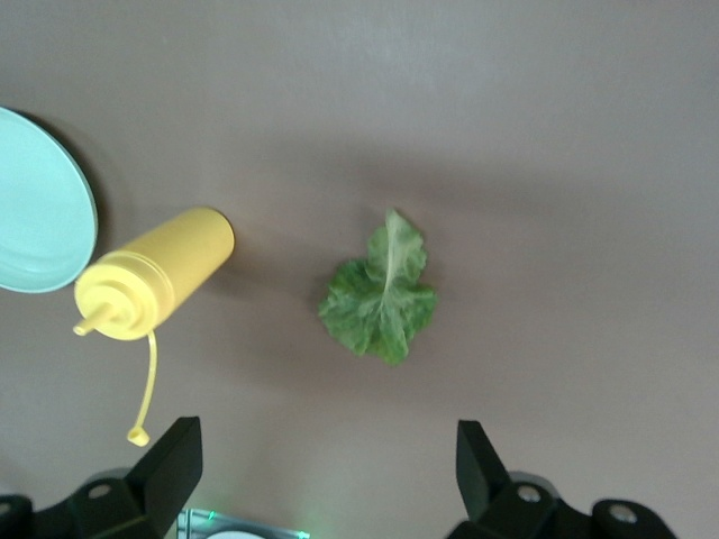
Is the claim 'the yellow squeeze bottle at column 130, row 291 is not on the right side of the photo' correct? Answer: Yes
To list the green lettuce leaf after the yellow squeeze bottle at column 130, row 291 when naming things across the image from one edge to the other, which edge, left or right, do you begin at? Answer: Left
Is the sign of range_to(the yellow squeeze bottle at column 130, row 291) minus range_to(the green lettuce leaf) positive or negative? Answer: Negative
